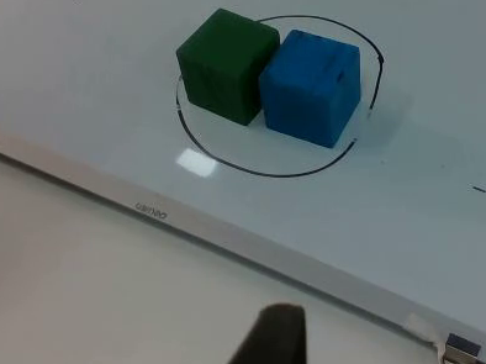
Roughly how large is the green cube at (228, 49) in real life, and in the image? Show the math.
Physical size ≈ 6.6 cm
Edge pixels: (207, 109), (241, 16)
Size in pixels = √((241 - 207)² + (109 - 16)²) = 99 px
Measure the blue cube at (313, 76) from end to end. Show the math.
Physical size ≈ 6.5 cm
Edge pixels: (295, 135), (325, 39)
Size in pixels = √((325 - 295)² + (135 - 39)²) = 101 px
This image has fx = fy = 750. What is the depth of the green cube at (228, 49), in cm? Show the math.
Distance from the camera = focal length × physical size / size in pixels = 750 × 6.6 / 99 = 50.0 cm
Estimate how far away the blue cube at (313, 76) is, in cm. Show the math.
Distance from the camera = focal length × physical size / size in pixels = 750 × 6.5 / 101 = 48.3 cm
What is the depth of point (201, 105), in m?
0.510
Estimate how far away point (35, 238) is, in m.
0.458
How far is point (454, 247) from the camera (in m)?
0.442
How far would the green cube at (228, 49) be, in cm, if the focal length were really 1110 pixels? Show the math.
Distance from the camera = focal length × physical size / size in pixels = 1110 × 6.6 / 99 = 74.0 cm
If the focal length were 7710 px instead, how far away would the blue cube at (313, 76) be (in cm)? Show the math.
Distance from the camera = focal length × physical size / size in pixels = 7710 × 6.5 / 101 = 496.2 cm
